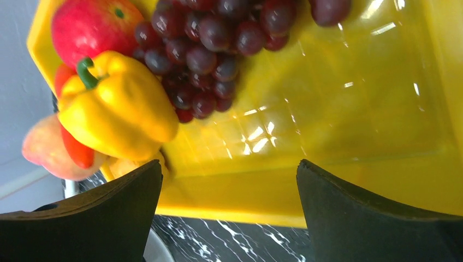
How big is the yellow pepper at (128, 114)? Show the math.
True size: about 9.1 cm
Endpoints: (71, 77), (169, 140)
Apparent size = sqrt((169 - 71)^2 + (140 - 77)^2) = 117 px
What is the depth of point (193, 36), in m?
0.151
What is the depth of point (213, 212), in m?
0.204
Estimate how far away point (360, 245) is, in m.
0.076
